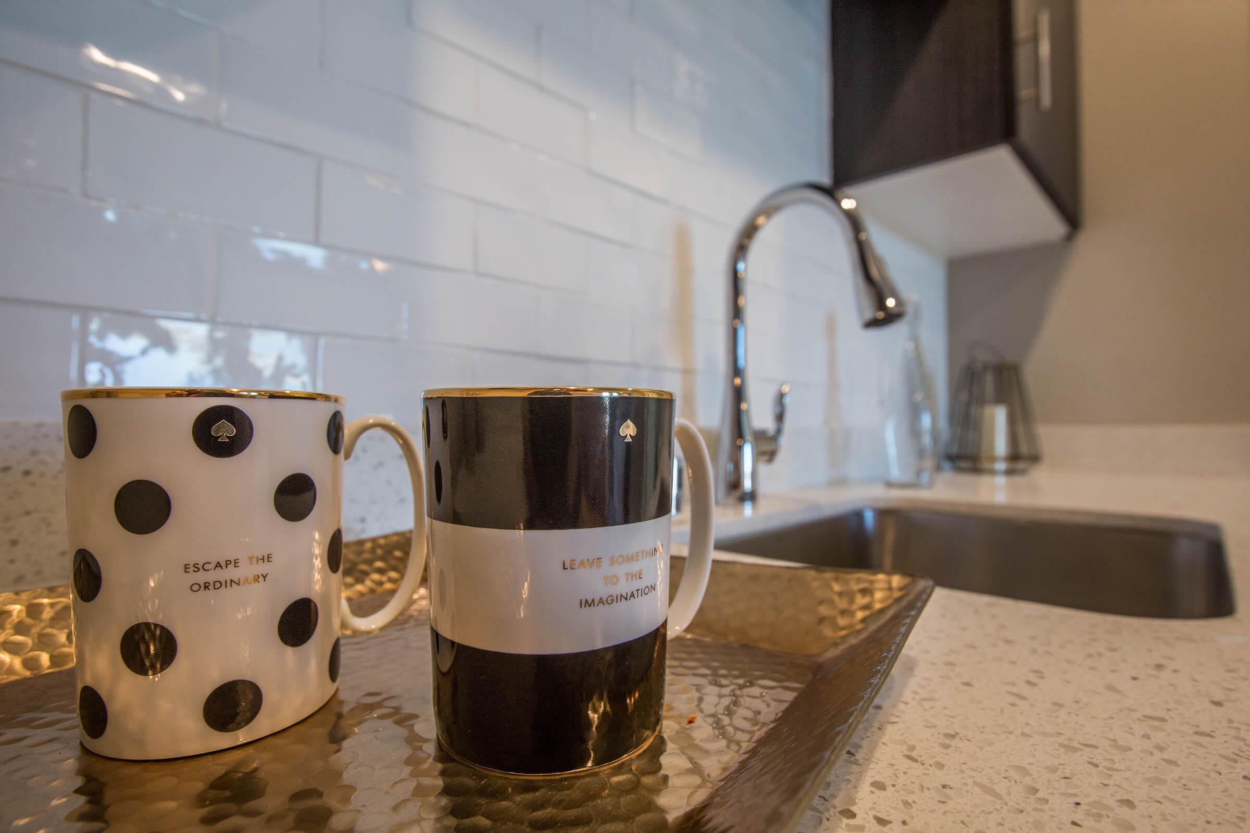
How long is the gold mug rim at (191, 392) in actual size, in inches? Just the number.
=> 3.5
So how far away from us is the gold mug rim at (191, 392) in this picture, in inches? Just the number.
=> 9.6
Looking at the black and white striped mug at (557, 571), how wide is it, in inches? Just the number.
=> 3.4
